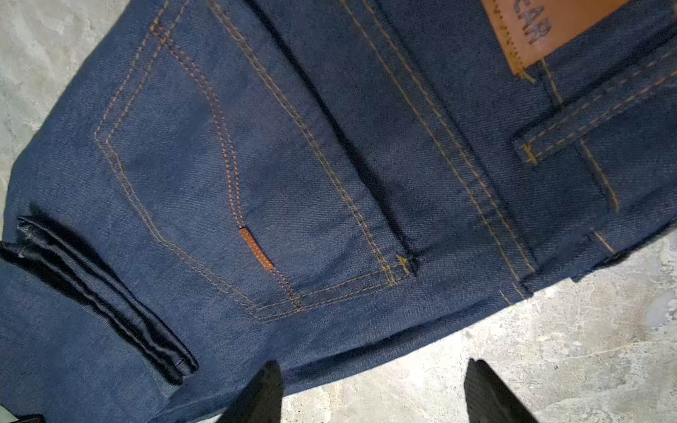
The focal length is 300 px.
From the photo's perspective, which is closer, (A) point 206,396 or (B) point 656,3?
(B) point 656,3

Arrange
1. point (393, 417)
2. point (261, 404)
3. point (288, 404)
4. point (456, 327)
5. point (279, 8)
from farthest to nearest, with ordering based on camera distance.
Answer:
point (288, 404) → point (393, 417) → point (456, 327) → point (279, 8) → point (261, 404)

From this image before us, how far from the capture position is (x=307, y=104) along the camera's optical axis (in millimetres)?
140

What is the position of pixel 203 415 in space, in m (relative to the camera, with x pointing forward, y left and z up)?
(0.272, 0.116, -0.166)

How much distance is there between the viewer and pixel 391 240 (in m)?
0.147

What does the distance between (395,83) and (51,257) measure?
29.7cm

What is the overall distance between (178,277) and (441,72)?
0.692 ft

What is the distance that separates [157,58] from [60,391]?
0.386 meters

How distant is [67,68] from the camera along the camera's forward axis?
21.4 centimetres

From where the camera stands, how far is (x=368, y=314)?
0.166 meters

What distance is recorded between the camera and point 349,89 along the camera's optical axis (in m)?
0.133

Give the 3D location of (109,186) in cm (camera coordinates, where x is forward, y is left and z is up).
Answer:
(21.4, 15.2, 1.6)

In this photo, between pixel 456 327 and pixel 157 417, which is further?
pixel 157 417

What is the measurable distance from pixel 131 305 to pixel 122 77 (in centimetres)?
16.7

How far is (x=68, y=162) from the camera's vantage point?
21.8 centimetres

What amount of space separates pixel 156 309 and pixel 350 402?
0.164 metres

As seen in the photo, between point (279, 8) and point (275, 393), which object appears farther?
point (279, 8)

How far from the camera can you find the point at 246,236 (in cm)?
18.6

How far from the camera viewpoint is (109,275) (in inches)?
9.80

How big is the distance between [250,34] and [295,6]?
24 mm

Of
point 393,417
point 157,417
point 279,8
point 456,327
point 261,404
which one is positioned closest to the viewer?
point 261,404

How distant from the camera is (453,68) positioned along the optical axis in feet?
0.384

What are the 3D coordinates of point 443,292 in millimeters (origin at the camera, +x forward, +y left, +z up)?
(144, -53, -38)
